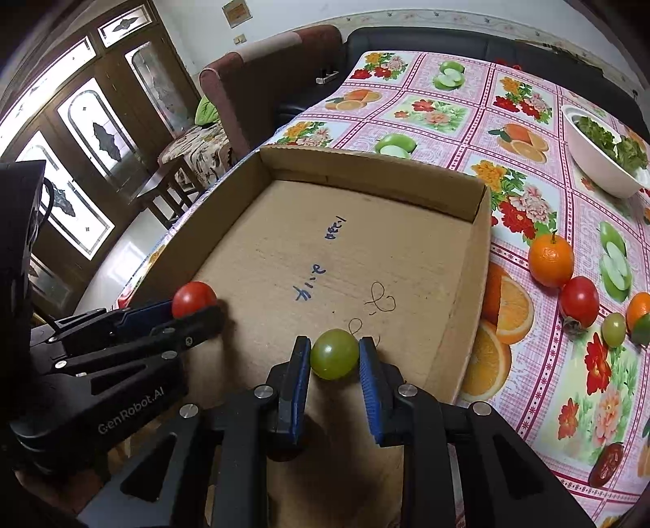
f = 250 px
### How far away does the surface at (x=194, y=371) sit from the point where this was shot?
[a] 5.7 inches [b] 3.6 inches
a

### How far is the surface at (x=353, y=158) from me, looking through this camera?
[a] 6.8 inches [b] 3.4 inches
a

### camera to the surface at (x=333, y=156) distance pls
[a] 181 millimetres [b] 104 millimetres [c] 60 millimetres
a

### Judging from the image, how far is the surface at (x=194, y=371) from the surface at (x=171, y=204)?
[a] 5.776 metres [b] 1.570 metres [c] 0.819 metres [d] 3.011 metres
b

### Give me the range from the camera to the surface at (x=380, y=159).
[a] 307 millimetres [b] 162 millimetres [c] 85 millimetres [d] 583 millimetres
b

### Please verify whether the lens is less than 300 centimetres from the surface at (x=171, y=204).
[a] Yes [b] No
a

